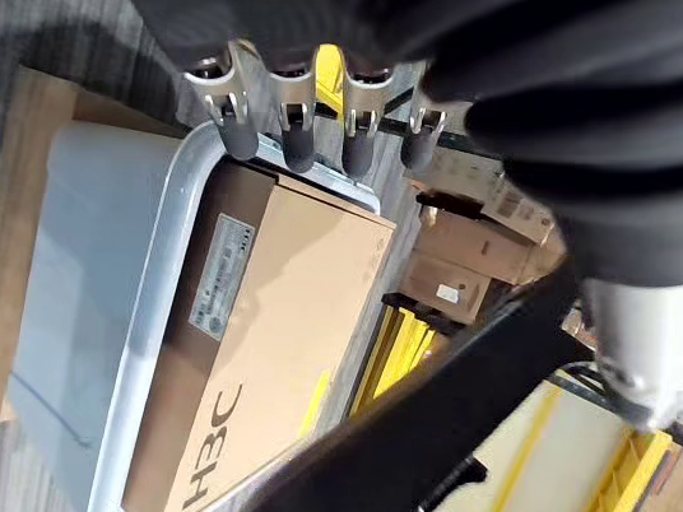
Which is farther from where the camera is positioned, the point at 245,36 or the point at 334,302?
the point at 334,302

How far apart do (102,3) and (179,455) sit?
2.274 feet

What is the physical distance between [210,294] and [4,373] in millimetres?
434

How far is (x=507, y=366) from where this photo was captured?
0.182m

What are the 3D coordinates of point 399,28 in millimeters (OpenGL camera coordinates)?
(9, 36, -65)

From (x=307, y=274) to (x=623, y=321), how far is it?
0.383m

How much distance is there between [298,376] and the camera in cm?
53.1

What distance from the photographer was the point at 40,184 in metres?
0.540

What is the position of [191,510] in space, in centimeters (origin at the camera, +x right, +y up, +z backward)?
(-16.6, -28.2, -42.6)

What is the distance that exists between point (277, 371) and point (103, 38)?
0.619 metres

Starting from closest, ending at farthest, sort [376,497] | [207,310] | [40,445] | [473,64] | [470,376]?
[473,64], [376,497], [470,376], [207,310], [40,445]

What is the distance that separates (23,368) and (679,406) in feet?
2.273

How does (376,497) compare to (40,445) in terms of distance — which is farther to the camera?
(40,445)

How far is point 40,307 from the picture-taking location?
0.522 meters

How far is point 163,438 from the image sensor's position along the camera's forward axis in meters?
0.390

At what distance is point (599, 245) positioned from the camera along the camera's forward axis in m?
0.085

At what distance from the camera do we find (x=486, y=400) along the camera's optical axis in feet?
0.553

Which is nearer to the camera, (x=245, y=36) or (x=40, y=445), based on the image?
(x=245, y=36)

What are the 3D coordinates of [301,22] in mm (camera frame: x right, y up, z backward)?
(-7, 43, -76)

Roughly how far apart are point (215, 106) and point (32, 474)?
1.065 m

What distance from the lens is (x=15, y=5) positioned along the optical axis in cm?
56.9

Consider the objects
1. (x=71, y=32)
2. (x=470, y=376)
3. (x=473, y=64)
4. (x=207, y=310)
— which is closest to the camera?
(x=473, y=64)

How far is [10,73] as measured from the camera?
0.591m
